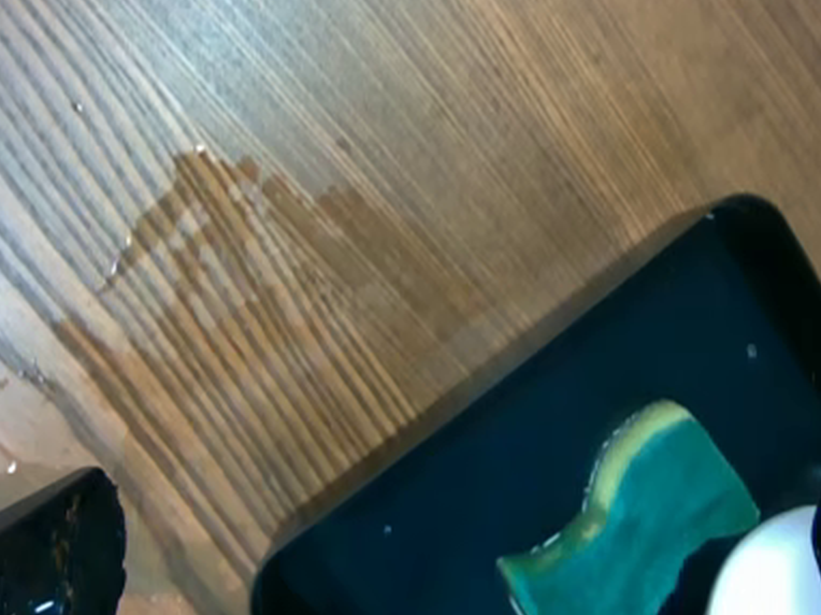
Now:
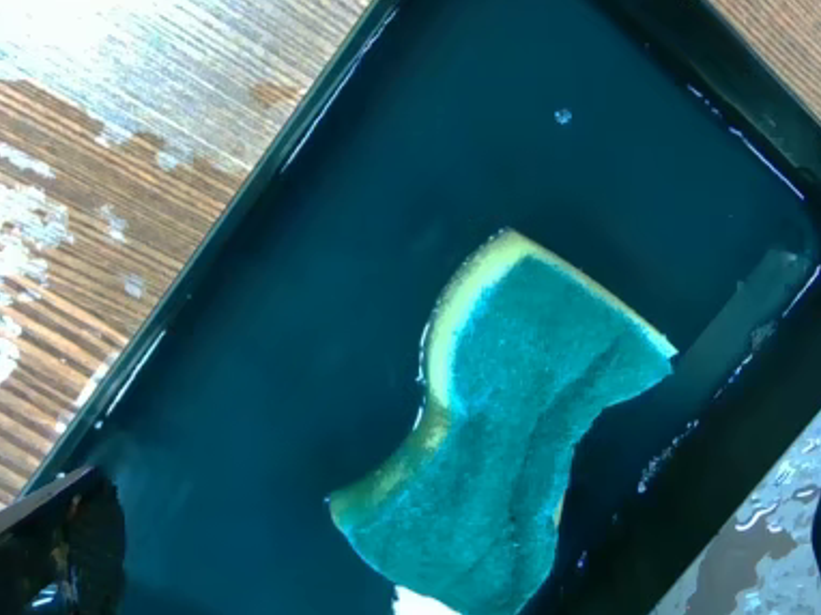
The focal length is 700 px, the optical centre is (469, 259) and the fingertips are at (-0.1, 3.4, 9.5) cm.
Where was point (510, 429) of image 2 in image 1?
[650, 535]
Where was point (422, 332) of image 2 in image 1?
[598, 452]
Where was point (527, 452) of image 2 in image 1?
[651, 558]
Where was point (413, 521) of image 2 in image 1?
[567, 590]
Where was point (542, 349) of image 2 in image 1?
[684, 483]
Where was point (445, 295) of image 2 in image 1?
[624, 430]
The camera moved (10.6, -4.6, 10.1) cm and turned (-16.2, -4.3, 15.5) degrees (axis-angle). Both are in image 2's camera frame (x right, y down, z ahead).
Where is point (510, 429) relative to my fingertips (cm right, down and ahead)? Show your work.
Same point in image 1: (650, 535)
Lens distortion: small
With the camera's turn undone = (650, 535) rotated by (16.2, 4.3, -15.5) degrees = (734, 268)
Parallax in x = 734 − 510 = 224 px
Pixels from centre = 734 − 469 = 265 px
Depth = (focal length × move right − pixels from centre × move ahead) / parallax = (700 × 10.6 − 265 × 10.1) / 224 = (7420 − 2676.5) / 224 = 4743.5 / 224 = 21.2 cm
Right of the camera = (x − centre x) × depth / focal length = (510 − 469) × 21.2 / 700 = 1.2 cm
Down from the camera = (y − centre y) × depth / focal length = (429 − 259) × 21.2 / 700 = 5.1 cm
From the fingertips = (right, down, depth) − fingertips = (1.2, 5.1, 21.2) − (-0.1, 3.4, 9.5) = (1.3, 1.7, 11.7) cm
Is that point where the fingertips would close? no
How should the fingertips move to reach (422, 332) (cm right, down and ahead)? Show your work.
Same point in image 1: (598, 452)
Lens distortion: small
With the camera's turn undone = (598, 452) rotated by (16.2, 4.3, -15.5) degrees = (668, 206)
Parallax in x = 668 − 422 = 246 px
Pixels from centre = 668 − 469 = 199 px
Depth = (focal length × move right − pixels from centre × move ahead) / parallax = (700 × 10.6 − 199 × 10.1) / 246 = (7420 − 2009.9) / 246 = 5410.1 / 246 = 22.0 cm
Right of the camera = (x − centre x) × depth / focal length = (422 − 469) × 22.0 / 700 = -1.5 cm
Down from the camera = (y − centre y) × depth / focal length = (332 − 259) × 22.0 / 700 = 2.3 cm
From the fingertips = (right, down, depth) − fingertips = (-1.5, 2.3, 22.0) − (-0.1, 3.4, 9.5) = (-1.4, -1.1, 12.5) cm
Is that point where the fingertips would close? no
